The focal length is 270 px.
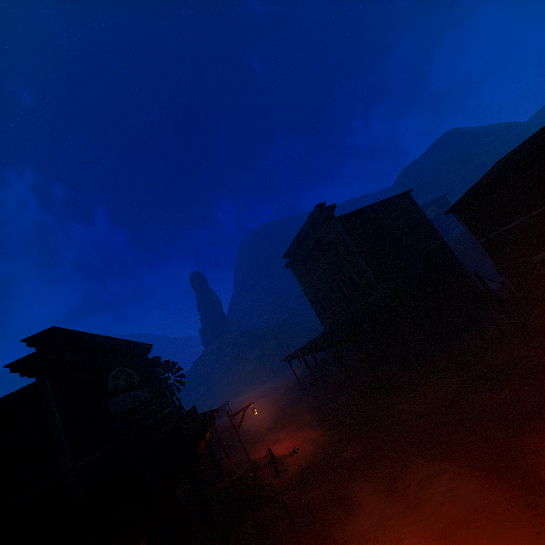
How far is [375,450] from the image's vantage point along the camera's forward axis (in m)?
10.7

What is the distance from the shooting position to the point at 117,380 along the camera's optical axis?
36.9ft

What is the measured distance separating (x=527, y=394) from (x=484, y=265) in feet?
92.9

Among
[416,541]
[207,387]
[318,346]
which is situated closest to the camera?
[416,541]

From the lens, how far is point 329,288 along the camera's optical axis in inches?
927

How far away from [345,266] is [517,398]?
1267cm

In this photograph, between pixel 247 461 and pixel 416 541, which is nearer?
pixel 416 541

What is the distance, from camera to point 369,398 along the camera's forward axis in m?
16.2

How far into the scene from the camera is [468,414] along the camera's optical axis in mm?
9812

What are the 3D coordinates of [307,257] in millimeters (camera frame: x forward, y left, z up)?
(24891, -3228, 1361)

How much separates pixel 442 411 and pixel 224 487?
9828 millimetres

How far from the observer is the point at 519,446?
24.0ft

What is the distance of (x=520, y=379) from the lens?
400 inches

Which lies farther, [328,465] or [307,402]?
[307,402]

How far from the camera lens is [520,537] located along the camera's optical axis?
525 cm

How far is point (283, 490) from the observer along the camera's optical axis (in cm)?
1138

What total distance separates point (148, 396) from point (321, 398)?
1348cm

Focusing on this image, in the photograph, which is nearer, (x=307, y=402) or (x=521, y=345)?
(x=521, y=345)

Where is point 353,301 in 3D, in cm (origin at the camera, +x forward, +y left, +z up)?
(2134, -637, -230)

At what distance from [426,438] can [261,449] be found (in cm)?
1149

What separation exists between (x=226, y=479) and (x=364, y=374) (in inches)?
403

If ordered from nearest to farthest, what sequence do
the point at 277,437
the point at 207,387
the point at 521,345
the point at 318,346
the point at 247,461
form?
the point at 521,345 → the point at 247,461 → the point at 277,437 → the point at 318,346 → the point at 207,387

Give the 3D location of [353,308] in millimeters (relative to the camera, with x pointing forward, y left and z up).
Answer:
(21672, -6468, -2878)
